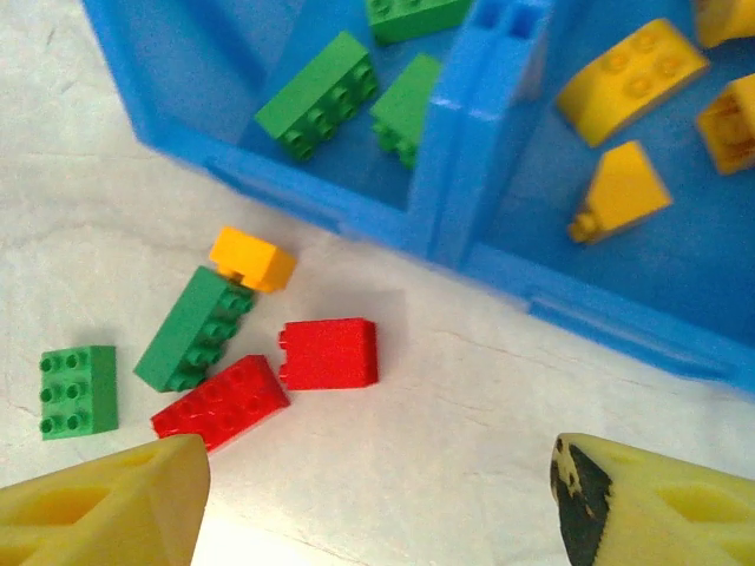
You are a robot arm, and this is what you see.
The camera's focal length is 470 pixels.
If the wrist camera were aimed at the yellow lego at 645,67, which way should it pan to aim at the green lego at 323,94, right or left?
[A] left [B] right
[A]
With the camera turned upside down around its lens axis, which side of the yellow lego at 645,67 would the red lego at 332,354 be on, left or right?
[A] left [B] right
[B]
If the picture were flipped upside down, would the red lego at 332,354 be above the green lego at 323,94?
[A] yes [B] no
[A]
Trimming the picture strip by strip from its top, does the red lego at 332,354 survive longer than the green lego at 323,94?
[A] yes [B] no
[A]
